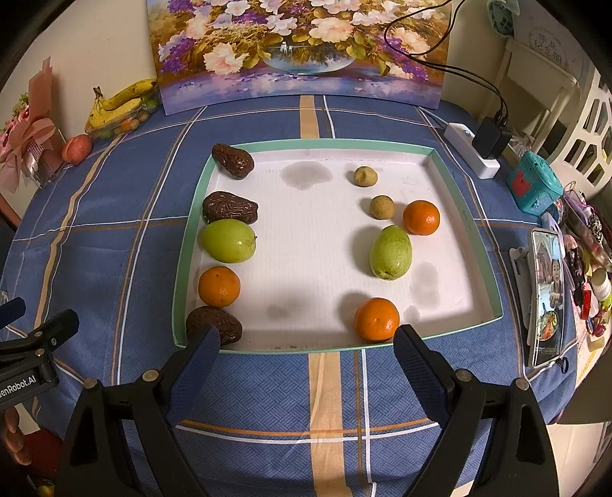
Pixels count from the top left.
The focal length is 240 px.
Q: Between the spot at <432, 88> and the spot at <301, 376>, what's the distance in millimetres? Number only.
A: 546
Q: How far away from the viewer does the spot at <168, 190> sit in millimetres? Number only.
A: 261
Q: what's the gap in depth from the spot at <279, 317> to the spot at <432, 88>
Report lengths in millimetres. Number only.
A: 139
Q: nearer the camera? the spot at <217, 268> or the spot at <179, 231>
A: spot at <217, 268>
Q: Not the pixel distance, the real one: how far is the spot at <168, 190> from the spot at <279, 317> in millimetres? Number only.
A: 222
Q: The spot at <301, 376> or the spot at <402, 72>, farther from camera?
A: spot at <402, 72>
Q: From the spot at <402, 72>, how far is the spot at <179, 231> in millimetres? Number only.
A: 478
